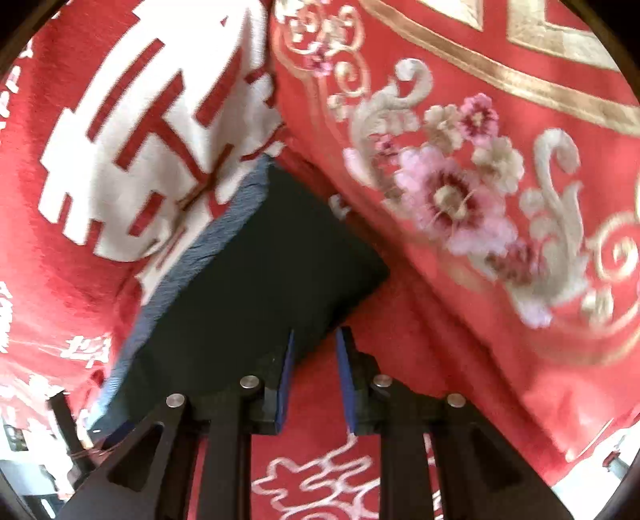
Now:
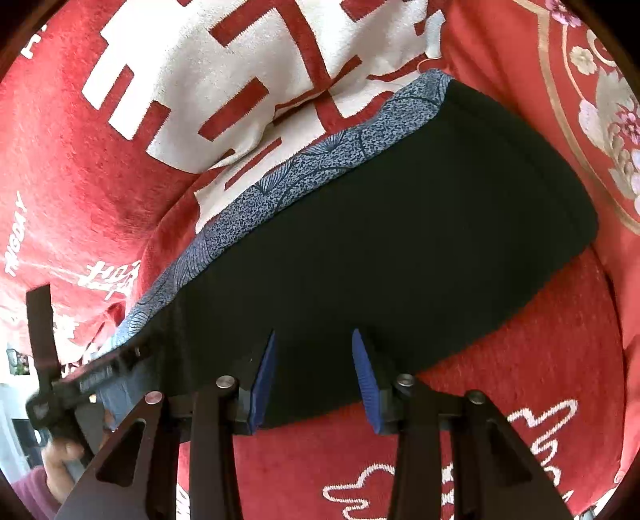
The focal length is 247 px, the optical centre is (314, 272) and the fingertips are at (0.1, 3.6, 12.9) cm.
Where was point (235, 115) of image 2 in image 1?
[148, 218]
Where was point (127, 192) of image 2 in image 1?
[88, 282]
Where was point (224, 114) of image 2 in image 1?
[140, 218]
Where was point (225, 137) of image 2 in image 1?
[146, 233]
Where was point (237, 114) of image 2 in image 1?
[149, 216]
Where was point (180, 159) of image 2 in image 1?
[119, 254]
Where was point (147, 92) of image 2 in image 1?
[85, 212]
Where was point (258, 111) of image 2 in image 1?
[163, 211]
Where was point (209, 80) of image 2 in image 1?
[123, 198]
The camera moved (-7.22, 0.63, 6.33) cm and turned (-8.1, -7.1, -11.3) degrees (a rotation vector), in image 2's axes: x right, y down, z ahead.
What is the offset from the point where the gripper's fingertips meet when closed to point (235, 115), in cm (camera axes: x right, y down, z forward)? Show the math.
Match in image 1: (148, 218)
Lens distortion: too large to triangulate
Depth by eye ≈ 17.0 cm
Right of the camera ≈ -6.7 cm
Down from the camera ≈ -13.3 cm
Offset = (right, down, depth) - fingertips = (-6.7, -13.3, 17.0) - (0.1, 3.6, 12.9) = (-6.8, -16.9, 4.1) cm
If I closed now, would that point be between the fingertips? no
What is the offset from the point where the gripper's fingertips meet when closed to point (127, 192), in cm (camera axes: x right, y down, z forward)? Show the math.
Match in image 1: (88, 282)
Lens distortion: too large to triangulate
Depth by eye ≈ 19.0 cm
Right of the camera ≈ -19.3 cm
Down from the camera ≈ -8.3 cm
Offset = (right, down, depth) - fingertips = (-19.3, -8.3, 19.0) - (0.1, 3.6, 12.9) = (-19.4, -11.9, 6.1) cm
If I closed now, would that point be between the fingertips? no
